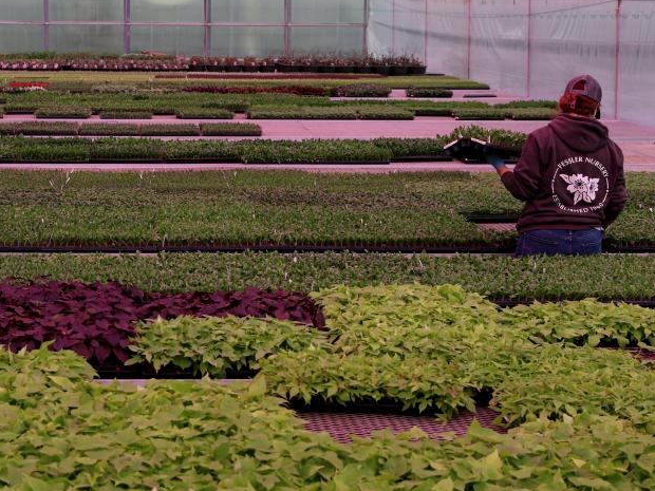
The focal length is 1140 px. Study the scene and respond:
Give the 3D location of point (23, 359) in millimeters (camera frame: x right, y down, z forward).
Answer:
(-1582, 598, 5882)

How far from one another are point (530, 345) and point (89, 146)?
35.0 feet

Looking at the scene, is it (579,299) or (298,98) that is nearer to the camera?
(579,299)

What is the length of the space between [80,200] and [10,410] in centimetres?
714

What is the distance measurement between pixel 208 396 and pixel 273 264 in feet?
11.8

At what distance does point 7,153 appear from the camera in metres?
15.5

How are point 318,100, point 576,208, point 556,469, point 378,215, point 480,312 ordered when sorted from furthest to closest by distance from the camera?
point 318,100, point 378,215, point 576,208, point 480,312, point 556,469

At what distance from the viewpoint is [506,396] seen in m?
5.95

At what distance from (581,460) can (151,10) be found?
43.3 meters

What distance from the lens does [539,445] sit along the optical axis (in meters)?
4.94

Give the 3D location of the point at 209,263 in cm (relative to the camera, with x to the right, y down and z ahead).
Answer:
(-92, 14, 890)

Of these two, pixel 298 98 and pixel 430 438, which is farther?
pixel 298 98

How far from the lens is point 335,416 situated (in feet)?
19.8

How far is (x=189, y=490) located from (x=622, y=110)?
22.2 meters

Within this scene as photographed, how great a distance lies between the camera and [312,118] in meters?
21.7

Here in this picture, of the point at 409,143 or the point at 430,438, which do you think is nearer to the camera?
the point at 430,438

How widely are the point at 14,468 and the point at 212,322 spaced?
2678mm

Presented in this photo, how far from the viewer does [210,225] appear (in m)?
10.4

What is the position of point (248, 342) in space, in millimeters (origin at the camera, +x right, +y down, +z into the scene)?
(-458, 560, 6636)

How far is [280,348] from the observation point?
262 inches

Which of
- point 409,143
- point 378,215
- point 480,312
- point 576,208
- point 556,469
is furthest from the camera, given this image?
point 409,143

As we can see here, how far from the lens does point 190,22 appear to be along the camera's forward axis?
46355mm

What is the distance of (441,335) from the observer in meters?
6.87
